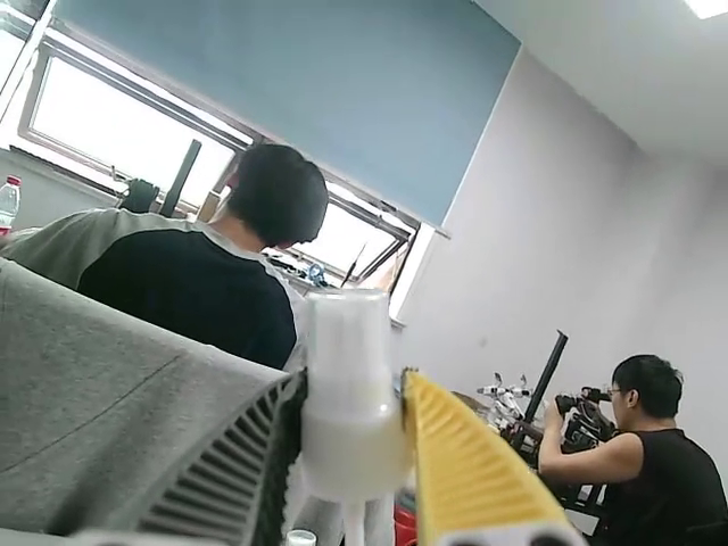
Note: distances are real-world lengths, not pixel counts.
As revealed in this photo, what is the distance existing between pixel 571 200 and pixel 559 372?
73.6 cm

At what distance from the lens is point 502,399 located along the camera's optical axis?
177.8 centimetres

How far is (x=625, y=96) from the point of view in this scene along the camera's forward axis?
205.6cm

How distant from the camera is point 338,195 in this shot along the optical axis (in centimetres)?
186.2

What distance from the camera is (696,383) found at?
1.978 metres

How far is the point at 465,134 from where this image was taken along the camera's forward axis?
6.263 ft

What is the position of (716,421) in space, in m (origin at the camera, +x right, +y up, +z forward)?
(1.290, -0.544, 1.888)

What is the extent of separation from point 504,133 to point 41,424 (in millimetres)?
1914

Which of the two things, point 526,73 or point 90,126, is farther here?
point 526,73

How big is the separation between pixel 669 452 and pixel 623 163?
4.727 feet

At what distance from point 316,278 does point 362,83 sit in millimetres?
680

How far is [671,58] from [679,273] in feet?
2.829

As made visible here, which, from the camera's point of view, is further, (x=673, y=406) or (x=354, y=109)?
(x=354, y=109)

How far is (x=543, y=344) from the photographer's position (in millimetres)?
2168

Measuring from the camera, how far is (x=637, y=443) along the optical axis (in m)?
1.263

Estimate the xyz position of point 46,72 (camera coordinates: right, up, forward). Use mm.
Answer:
(-923, 582, 1483)

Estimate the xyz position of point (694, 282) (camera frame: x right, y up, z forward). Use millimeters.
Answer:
(1341, -37, 2100)

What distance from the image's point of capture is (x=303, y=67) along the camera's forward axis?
164.7 cm

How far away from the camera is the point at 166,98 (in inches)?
62.29

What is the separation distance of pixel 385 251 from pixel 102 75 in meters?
1.087
